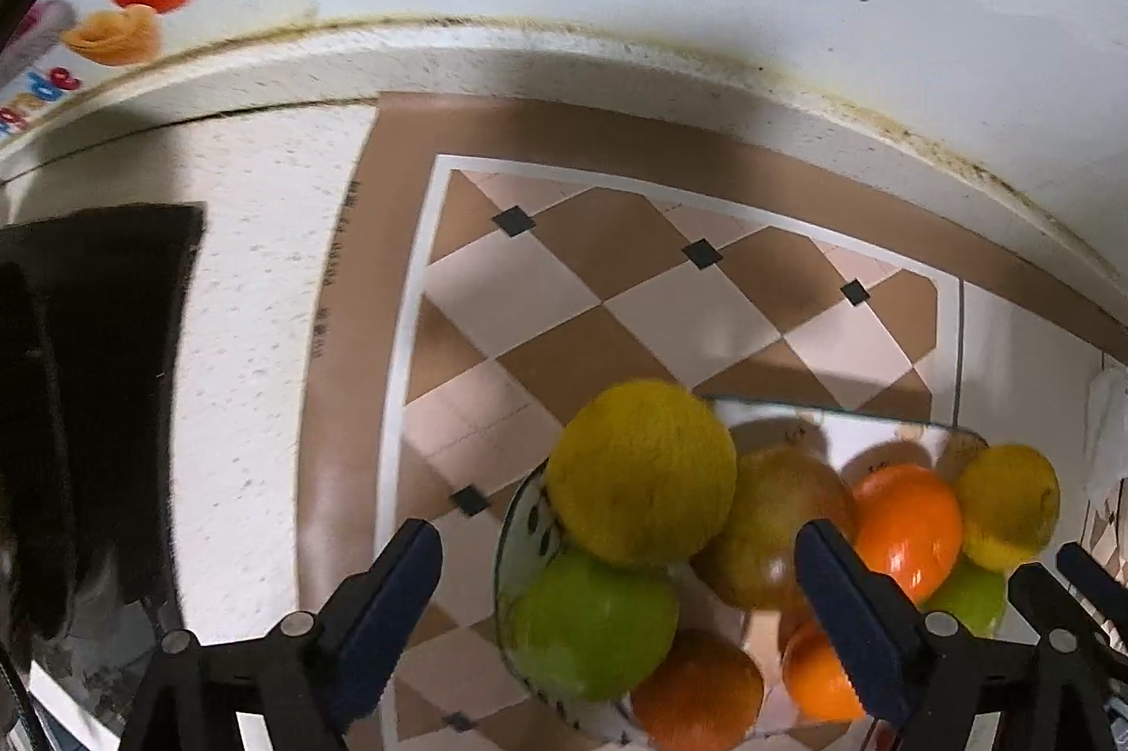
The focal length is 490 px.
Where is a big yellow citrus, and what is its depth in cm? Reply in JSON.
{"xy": [642, 475], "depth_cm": 12.6}
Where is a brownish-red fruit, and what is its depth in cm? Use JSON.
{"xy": [771, 530], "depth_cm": 14.3}
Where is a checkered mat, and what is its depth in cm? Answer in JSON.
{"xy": [613, 293], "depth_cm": 20.0}
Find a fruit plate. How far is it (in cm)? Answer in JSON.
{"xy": [512, 538], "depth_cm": 16.5}
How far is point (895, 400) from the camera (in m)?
0.220
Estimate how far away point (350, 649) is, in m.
0.064
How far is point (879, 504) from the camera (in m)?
0.172
